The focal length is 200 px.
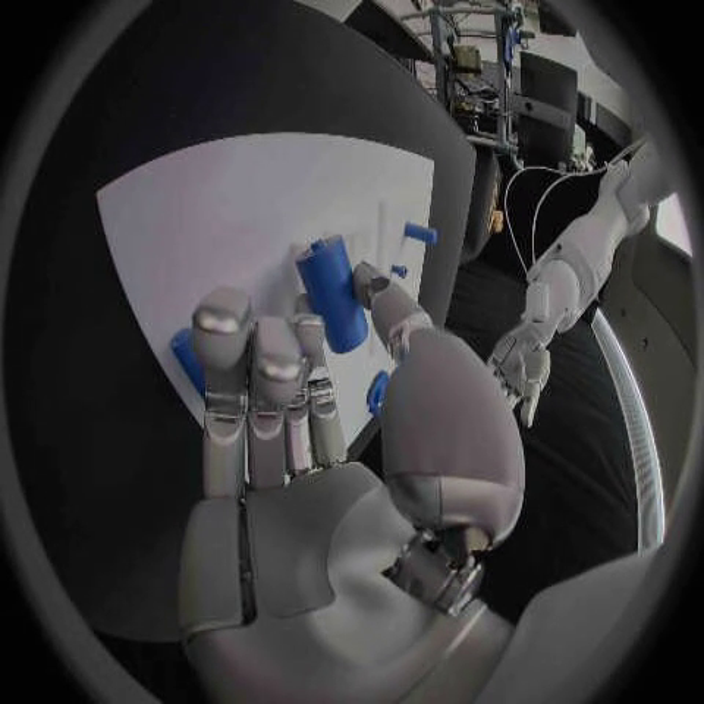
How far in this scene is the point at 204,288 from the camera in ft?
0.32

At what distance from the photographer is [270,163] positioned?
96 millimetres

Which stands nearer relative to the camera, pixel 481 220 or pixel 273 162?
pixel 273 162

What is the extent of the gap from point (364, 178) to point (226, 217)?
12.5 cm

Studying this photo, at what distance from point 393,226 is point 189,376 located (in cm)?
22.7

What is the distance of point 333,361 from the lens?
220 millimetres

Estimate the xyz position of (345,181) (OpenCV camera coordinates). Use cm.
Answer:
(-0.1, -11.3, 14.1)

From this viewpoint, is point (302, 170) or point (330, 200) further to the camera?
point (330, 200)

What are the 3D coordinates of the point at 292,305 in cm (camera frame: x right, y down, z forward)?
(-4.3, -2.9, 15.2)

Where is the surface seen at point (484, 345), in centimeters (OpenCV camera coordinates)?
(100.7, -3.0, 122.3)

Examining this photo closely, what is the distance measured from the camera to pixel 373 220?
183 millimetres

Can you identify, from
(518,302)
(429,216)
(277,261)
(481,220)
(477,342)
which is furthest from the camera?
(518,302)

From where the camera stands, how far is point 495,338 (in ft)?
4.17

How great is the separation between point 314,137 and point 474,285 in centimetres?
222.2

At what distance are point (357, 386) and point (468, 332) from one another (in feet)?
4.52

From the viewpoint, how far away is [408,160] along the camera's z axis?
0.19m

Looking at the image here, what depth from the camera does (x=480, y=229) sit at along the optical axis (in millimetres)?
1008

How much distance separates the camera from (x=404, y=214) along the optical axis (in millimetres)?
220

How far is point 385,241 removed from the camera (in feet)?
0.67

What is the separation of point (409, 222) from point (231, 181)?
0.22 metres

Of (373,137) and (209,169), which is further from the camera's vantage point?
(373,137)

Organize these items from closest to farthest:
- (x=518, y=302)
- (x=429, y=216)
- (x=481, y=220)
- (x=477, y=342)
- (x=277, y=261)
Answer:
1. (x=277, y=261)
2. (x=429, y=216)
3. (x=481, y=220)
4. (x=477, y=342)
5. (x=518, y=302)

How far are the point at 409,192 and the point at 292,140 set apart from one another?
0.17 metres
